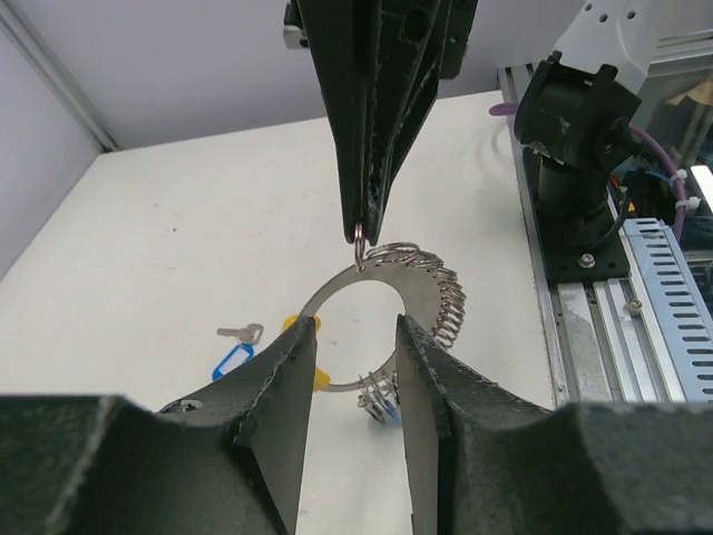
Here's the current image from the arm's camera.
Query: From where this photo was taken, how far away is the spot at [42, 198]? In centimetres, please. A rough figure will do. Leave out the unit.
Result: 71
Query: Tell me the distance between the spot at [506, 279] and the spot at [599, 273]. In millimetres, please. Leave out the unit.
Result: 81
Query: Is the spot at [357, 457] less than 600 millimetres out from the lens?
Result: Yep
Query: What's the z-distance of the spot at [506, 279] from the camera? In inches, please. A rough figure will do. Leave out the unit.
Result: 16
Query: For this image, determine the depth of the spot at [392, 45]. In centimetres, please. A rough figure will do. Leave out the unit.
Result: 13
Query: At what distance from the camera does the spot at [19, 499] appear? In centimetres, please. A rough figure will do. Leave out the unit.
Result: 3
